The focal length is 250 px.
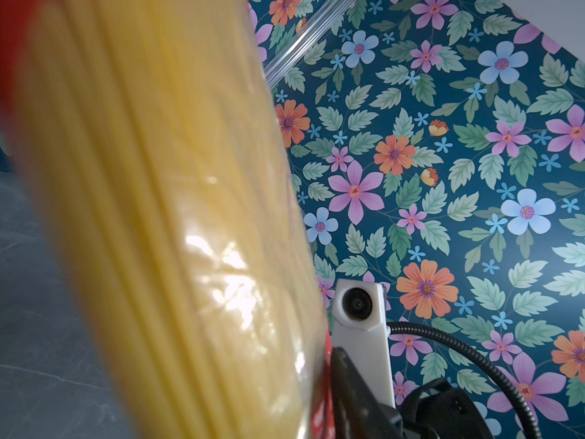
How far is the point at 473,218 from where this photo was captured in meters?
0.527

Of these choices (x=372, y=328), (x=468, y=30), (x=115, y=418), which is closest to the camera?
(x=372, y=328)

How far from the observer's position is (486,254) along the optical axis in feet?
1.697

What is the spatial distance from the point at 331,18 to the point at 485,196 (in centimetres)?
53.3

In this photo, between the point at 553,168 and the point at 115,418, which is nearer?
the point at 115,418

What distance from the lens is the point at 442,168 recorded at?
21.53 inches

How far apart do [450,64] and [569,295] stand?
49.4cm

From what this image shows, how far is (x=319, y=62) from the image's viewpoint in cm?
63.4

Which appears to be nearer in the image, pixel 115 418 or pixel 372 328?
pixel 372 328

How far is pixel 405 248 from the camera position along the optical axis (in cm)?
56.1

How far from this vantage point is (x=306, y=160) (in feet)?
2.075

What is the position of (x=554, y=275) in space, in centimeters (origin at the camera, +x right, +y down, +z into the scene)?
(50.7, 10.1, 48.6)

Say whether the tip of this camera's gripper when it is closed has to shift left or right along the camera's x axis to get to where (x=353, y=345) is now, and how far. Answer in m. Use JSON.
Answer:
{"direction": "right", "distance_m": 0.049}

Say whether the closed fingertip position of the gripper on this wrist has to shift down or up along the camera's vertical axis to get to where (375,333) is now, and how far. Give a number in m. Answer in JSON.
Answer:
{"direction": "down", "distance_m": 0.026}

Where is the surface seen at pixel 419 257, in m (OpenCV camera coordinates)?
(0.282, 0.081, 0.553)

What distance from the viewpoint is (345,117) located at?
61.0 cm

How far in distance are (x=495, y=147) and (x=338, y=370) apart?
631 mm

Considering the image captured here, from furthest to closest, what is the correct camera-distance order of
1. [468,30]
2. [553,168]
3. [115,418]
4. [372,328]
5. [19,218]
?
[468,30] → [553,168] → [19,218] → [115,418] → [372,328]

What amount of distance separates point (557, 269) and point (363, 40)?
0.615 m

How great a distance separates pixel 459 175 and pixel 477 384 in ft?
1.343

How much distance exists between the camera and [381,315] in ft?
0.574

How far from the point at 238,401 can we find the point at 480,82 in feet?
2.321

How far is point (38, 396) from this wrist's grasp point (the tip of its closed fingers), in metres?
0.367

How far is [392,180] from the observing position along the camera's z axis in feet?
1.882

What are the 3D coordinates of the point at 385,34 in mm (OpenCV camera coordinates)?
(220, -412, 594)

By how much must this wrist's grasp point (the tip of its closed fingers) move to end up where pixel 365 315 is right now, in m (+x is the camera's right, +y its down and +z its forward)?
(0.055, 0.013, 0.083)
